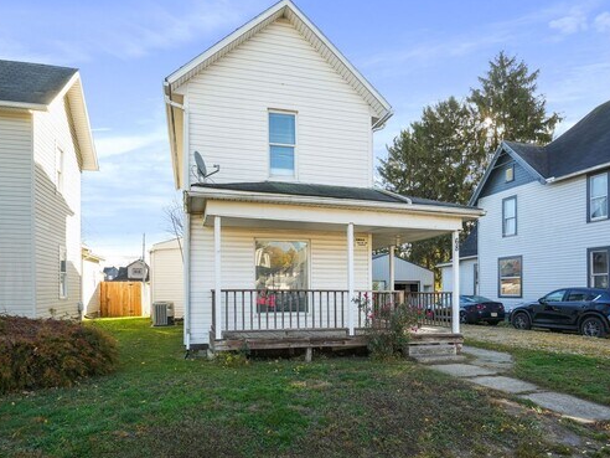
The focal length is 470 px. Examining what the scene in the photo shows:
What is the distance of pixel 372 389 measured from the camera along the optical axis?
21.0 feet

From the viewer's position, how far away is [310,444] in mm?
4472

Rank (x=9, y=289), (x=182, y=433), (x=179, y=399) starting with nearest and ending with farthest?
(x=182, y=433) < (x=179, y=399) < (x=9, y=289)

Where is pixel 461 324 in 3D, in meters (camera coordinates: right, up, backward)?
(6.78, -4.13, -20.27)

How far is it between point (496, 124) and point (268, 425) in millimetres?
38735

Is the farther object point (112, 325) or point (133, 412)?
point (112, 325)

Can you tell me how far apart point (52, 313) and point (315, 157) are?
8304 millimetres

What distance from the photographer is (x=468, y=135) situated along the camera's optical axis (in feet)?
127

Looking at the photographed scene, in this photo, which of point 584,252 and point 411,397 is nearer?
point 411,397

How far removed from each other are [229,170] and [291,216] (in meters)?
2.39

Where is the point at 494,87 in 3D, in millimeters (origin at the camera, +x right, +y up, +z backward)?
(15635, 11687, -38910)

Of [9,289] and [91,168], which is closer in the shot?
[9,289]

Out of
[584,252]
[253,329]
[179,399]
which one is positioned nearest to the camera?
[179,399]

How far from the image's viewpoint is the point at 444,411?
542 cm

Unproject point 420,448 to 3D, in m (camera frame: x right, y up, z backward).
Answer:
(1.11, -2.10, -4.47)

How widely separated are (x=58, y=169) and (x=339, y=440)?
13.8 m

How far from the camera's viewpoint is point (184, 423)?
4.84m

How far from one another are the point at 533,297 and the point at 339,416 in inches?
706

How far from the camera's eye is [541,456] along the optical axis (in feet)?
14.3

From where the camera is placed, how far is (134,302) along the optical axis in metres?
25.7

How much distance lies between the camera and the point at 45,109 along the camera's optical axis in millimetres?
11891

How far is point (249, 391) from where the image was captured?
6237 mm

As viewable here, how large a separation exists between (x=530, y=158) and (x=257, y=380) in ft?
60.5
